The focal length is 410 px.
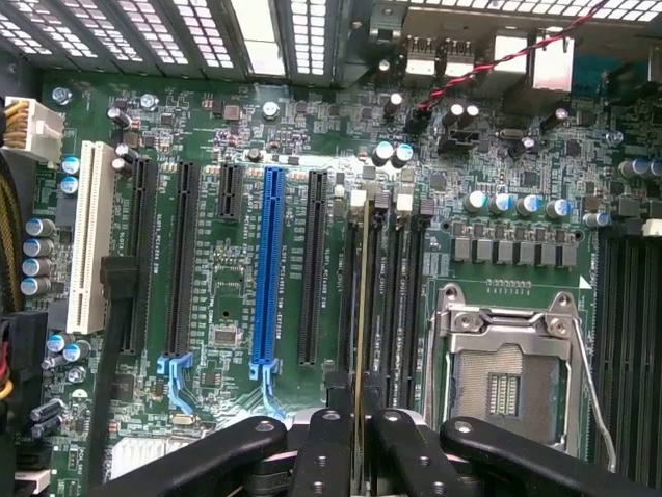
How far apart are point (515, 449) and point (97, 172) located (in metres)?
0.189

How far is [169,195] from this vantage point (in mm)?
197

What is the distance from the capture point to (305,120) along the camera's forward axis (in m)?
0.201

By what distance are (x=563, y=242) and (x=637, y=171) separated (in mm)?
48

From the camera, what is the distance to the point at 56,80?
19.7 centimetres

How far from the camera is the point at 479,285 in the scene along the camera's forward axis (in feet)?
0.654

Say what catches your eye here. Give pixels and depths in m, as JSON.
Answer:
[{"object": "CPU socket", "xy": [508, 362], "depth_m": 0.196}]

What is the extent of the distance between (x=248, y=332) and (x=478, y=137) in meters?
0.142

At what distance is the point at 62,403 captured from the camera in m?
0.191

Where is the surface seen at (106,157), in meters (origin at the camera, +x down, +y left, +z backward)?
(-0.042, 0.103, -0.186)

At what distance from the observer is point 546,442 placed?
19.5 cm

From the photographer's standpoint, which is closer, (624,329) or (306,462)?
(306,462)

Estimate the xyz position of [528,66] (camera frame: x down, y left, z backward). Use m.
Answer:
(-0.079, -0.086, -0.177)

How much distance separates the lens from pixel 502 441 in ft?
0.303

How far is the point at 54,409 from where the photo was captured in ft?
0.616

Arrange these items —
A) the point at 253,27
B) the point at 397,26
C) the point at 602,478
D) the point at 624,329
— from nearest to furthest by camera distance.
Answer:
the point at 602,478 → the point at 253,27 → the point at 397,26 → the point at 624,329

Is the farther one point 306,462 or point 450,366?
point 450,366

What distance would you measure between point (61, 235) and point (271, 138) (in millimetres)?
111
